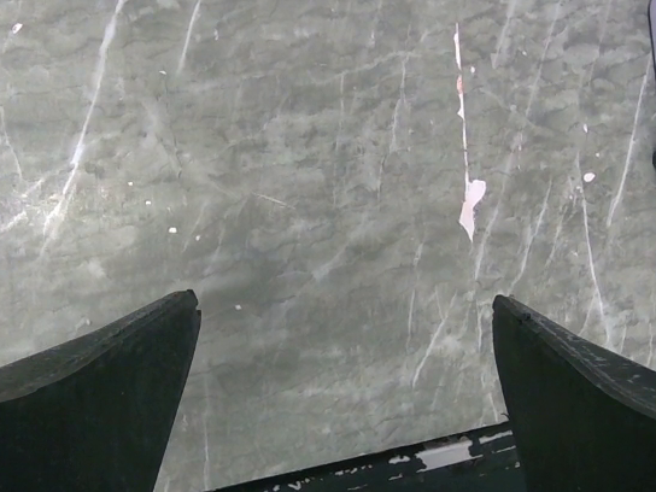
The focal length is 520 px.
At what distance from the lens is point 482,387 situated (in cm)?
27.7

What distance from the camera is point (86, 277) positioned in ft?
0.73

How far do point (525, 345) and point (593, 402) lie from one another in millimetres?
34

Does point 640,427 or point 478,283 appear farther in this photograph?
point 478,283

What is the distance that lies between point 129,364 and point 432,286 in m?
0.18

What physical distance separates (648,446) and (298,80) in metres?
0.22

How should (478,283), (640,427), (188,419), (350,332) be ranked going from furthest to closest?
1. (478,283)
2. (350,332)
3. (188,419)
4. (640,427)

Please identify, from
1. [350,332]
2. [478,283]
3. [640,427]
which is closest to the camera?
[640,427]

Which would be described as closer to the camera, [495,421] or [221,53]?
[221,53]

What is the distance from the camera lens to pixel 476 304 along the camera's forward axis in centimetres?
27.6

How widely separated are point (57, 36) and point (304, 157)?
0.11 meters

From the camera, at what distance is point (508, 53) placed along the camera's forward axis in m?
0.28

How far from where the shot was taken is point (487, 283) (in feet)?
0.91

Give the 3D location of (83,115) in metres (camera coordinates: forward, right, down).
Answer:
(0.221, -0.100, -0.054)

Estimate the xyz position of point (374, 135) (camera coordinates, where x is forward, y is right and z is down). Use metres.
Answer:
(0.258, 0.024, -0.055)

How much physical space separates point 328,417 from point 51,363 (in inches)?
6.91

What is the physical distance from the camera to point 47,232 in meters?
0.22

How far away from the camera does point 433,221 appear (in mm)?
268

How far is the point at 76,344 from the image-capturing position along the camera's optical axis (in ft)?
0.35

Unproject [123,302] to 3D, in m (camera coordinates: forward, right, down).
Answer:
(0.226, -0.086, 0.024)

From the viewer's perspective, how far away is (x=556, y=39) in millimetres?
290

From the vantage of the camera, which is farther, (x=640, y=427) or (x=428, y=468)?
(x=428, y=468)

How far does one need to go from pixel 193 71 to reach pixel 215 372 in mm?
134
